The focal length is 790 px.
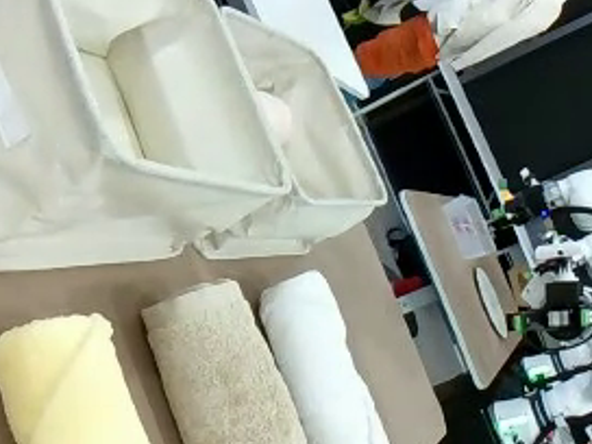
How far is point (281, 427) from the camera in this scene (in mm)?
577

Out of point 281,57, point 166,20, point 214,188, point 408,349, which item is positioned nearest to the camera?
point 214,188

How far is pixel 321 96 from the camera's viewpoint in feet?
3.237

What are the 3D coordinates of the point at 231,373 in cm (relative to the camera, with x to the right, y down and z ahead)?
(-4.8, 11.1, 57.2)

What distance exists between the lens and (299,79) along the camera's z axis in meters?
0.994

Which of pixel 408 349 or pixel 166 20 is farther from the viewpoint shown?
pixel 408 349

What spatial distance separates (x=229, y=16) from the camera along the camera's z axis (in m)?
0.772

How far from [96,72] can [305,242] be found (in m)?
0.342

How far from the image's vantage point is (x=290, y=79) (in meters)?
0.990

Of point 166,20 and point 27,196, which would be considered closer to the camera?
point 27,196

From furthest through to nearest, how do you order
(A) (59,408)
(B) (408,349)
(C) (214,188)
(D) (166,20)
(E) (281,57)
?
(B) (408,349), (E) (281,57), (D) (166,20), (C) (214,188), (A) (59,408)

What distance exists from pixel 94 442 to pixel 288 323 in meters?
0.374

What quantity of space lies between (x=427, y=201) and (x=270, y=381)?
1.891 metres

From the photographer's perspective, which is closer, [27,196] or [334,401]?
[27,196]

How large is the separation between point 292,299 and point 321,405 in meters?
0.109

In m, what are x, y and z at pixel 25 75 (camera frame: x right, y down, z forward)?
(-0.161, -0.088, 0.445)

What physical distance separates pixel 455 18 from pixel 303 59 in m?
2.453

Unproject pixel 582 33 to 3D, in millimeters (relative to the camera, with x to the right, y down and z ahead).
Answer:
(1566, -1051, 4080)

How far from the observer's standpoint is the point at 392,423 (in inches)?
39.69

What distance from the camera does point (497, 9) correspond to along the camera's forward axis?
124.49 inches

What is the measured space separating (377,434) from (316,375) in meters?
0.092

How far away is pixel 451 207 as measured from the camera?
8.832 ft

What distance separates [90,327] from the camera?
0.448 metres
